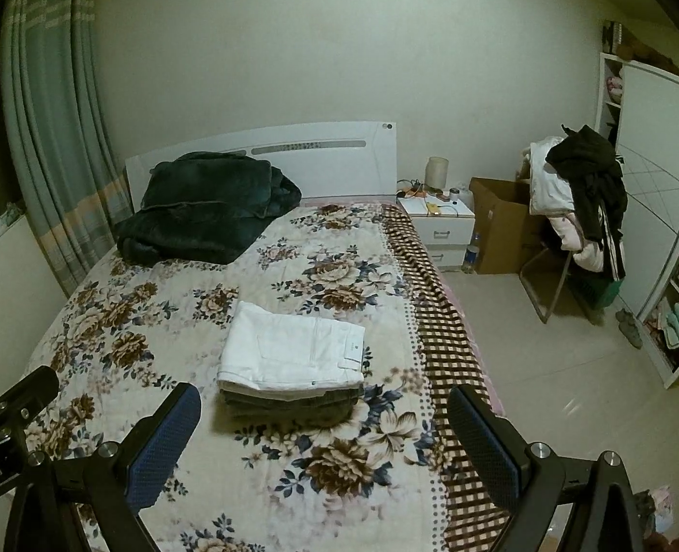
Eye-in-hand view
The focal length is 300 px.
Order the spot at pixel 309,365 and the spot at pixel 381,153 by distance to the camera: which is closest?
The spot at pixel 309,365.

Order the spot at pixel 505,283 and the spot at pixel 110,300 by distance to the camera: which is closest?
The spot at pixel 110,300.

From the viewpoint of this shot, is the spot at pixel 510,114 under 0.66 m away? Return a boolean.
False

What's the z-distance of the spot at pixel 468,290 from the camera (m)? Round it.
Roughly 1.8 m.

Looking at this photo, what's the depth of the spot at pixel 479,262 (m)? Round it.
Roughly 1.9 m.

